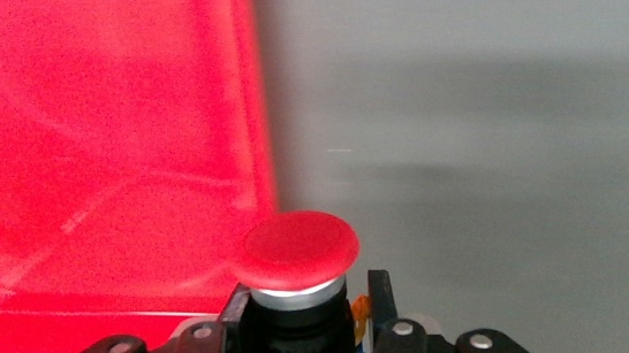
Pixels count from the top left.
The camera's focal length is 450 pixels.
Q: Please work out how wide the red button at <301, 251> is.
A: about 3.4 centimetres
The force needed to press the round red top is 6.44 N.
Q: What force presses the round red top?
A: Pressing the round red top takes 6.44 N.
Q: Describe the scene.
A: A large, glossy red tray-like object fills the left side, next to a plain grey surface on the right. At the bottom, dark gripper parts with metal screws sit around an object with a rounded red top, a silver band and a black body.
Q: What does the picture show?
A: A gripper at the bottom edge is by a round-topped object, with a tray-like item on the left and a plain smooth surface on the right.
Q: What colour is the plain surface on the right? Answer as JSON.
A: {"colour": "grey"}
